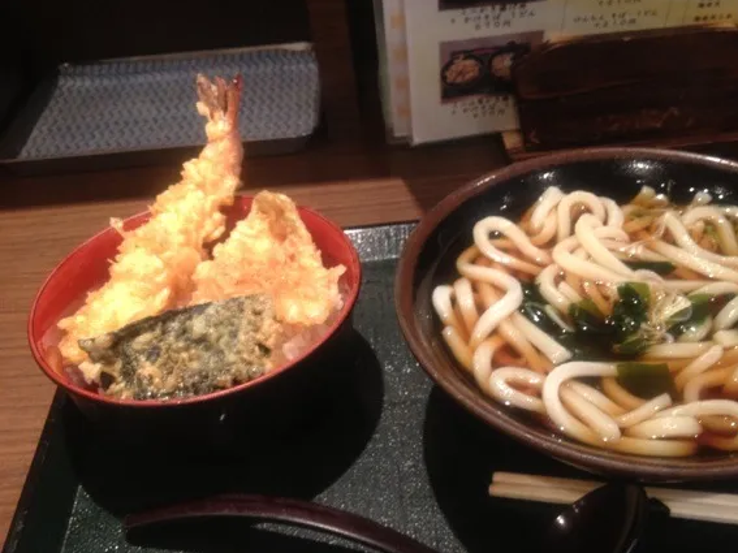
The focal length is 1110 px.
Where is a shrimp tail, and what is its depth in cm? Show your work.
Location: (219, 98)
Opposite edges: (197, 76), (236, 126)
Size in pixels = sqrt((236 - 197)**2 + (126 - 76)**2) = 63 px
True size ~ 2.8 cm
Depth = focal length * true size / size in pixels = 1110 * 2.8 / 63 = 49.3 cm
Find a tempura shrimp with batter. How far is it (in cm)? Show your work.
Location: (168, 233)
Opposite edges: (82, 371), (241, 82)
Size in pixels = sqrt((241 - 82)**2 + (371 - 82)**2) = 330 px
True size ~ 13.4 cm
Depth = focal length * true size / size in pixels = 1110 * 13.4 / 330 = 45.1 cm
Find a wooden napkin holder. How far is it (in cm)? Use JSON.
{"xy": [639, 89], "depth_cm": 53.8}
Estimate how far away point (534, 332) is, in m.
0.425
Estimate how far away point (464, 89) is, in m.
0.553
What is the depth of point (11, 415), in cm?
45.8
